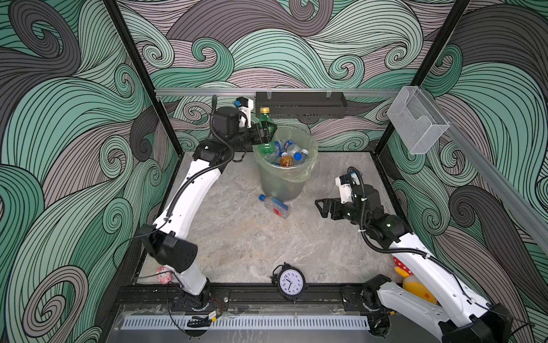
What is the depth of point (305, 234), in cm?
91.3
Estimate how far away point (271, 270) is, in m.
0.81
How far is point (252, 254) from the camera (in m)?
0.86
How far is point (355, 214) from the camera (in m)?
0.62
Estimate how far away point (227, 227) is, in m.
0.94
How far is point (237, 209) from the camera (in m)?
0.99
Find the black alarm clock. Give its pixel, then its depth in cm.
(291, 282), 76.5 cm
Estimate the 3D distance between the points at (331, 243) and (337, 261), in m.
0.07
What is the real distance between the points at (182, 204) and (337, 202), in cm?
46.3
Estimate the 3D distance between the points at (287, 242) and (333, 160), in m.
0.56
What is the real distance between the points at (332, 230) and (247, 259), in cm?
39.1
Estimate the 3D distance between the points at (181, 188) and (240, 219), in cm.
52.8
